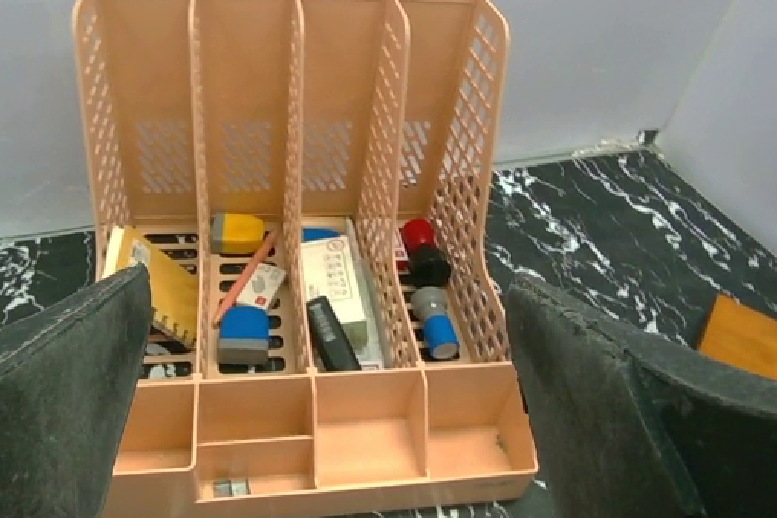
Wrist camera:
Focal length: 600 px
Operator: gripper pushed 70 centimetres where it points... still short of the organizer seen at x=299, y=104?
Robot: no
Operator: My fingers vs the organizer: how far apart, left to right? (in centimetres) No need to be exact. Write numbers in words.
Robot: three centimetres left
